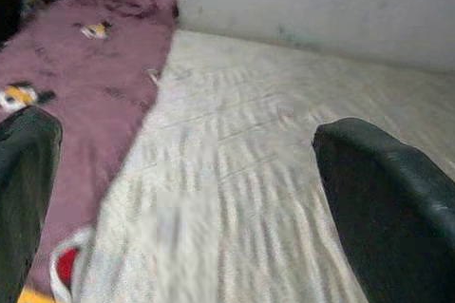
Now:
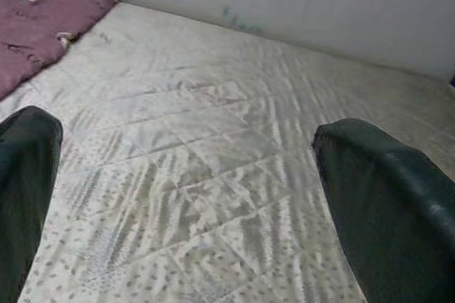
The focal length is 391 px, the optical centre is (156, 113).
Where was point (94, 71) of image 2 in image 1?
[195, 108]
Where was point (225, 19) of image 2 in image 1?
[280, 38]
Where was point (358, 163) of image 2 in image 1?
on the gripper
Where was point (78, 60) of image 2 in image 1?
[173, 96]
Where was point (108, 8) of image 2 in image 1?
[171, 37]
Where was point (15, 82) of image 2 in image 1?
[133, 129]
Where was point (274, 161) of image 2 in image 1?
hidden
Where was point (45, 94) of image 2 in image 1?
[165, 140]
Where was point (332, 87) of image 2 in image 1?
[411, 101]
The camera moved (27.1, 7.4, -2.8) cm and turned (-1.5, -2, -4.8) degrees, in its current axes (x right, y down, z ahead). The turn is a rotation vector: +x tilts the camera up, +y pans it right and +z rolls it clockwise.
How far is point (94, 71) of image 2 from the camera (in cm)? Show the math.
In image 1: (195, 108)
Lens distortion: small
Without the rotation = (195, 108) rotated by (1.5, 2, 4.8) degrees = (210, 102)
Disparity in x = 210 − 94 = 116 px
Pixels from centre = 210 − 156 = 54 px
Depth = (focal length × move right − pixels from centre × move ahead) / disparity = (391 × 27.1 − 54 × (-2.8)) / 116 = (10596.1 − (-151.2)) / 116 = 10747.3 / 116 = 92.6 cm
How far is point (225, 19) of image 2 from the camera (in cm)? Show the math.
In image 1: (280, 38)
Lens distortion: small
Without the rotation = (280, 38) rotated by (1.5, 2, 4.8) degrees = (302, 38)
Disparity in x = 302 − 225 = 77 px
Pixels from centre = 302 − 156 = 146 px
Depth = (focal length × move right − pixels from centre × move ahead) / disparity = (391 × 27.1 − 146 × (-2.8)) / 77 = (10596.1 − (-408.8)) / 77 = 11004.9 / 77 = 142.9 cm
